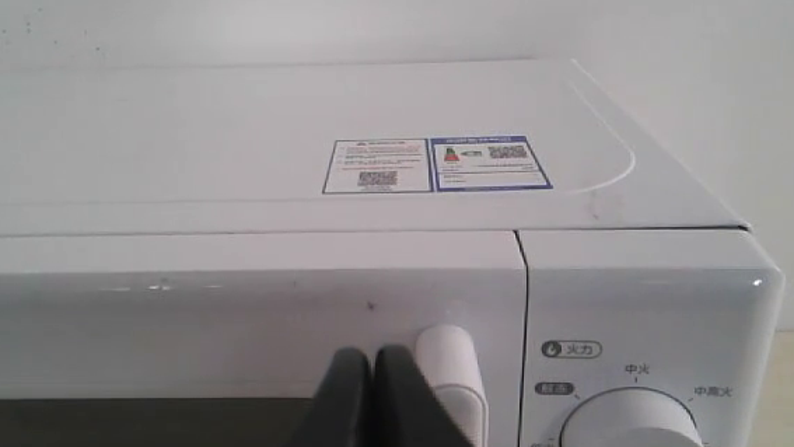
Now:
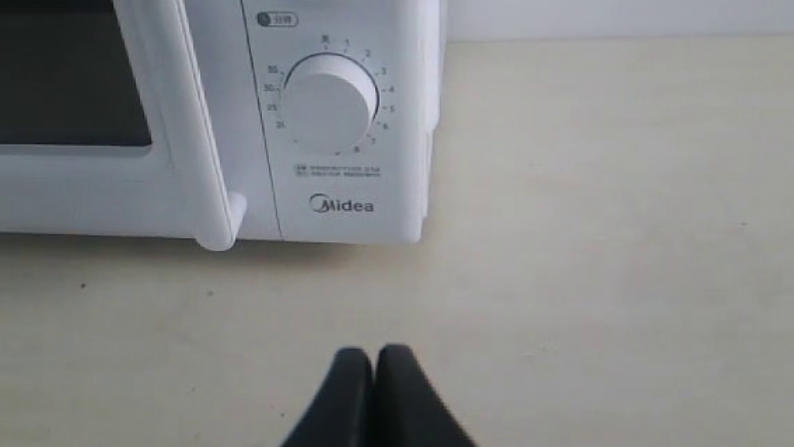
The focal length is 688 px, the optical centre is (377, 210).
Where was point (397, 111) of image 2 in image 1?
out of view
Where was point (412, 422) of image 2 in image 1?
on the gripper
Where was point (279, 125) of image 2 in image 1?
out of view
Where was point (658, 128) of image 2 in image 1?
out of view
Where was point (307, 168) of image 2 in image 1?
out of view
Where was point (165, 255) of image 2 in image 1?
out of view
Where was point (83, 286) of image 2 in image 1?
out of view
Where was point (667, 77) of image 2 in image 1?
out of view
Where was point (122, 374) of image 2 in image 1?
out of view
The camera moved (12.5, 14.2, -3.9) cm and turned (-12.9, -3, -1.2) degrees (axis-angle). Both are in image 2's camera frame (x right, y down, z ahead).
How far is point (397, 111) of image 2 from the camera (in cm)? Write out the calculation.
In image 1: out of view, so can't triangulate
Depth by eye ≈ 33.8 cm
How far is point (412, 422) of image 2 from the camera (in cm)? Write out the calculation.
In image 1: it moves with the camera, so can't triangulate
Depth by eye ≈ 9.0 cm
